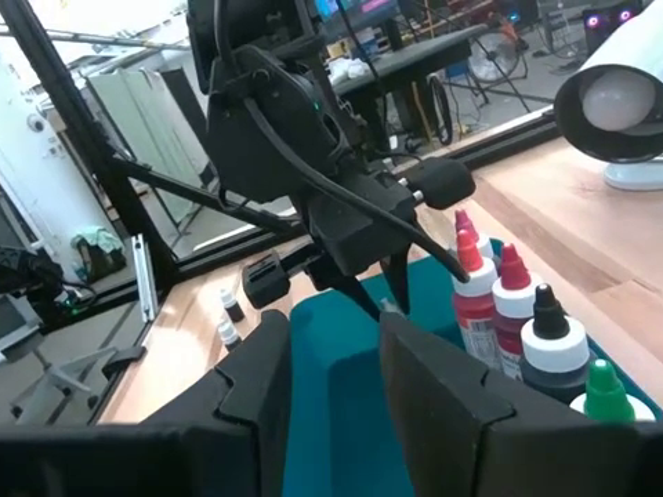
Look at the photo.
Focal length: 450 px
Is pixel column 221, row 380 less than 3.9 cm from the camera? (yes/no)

No.

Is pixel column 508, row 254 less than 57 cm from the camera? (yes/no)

Yes.

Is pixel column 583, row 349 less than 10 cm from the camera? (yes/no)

No.

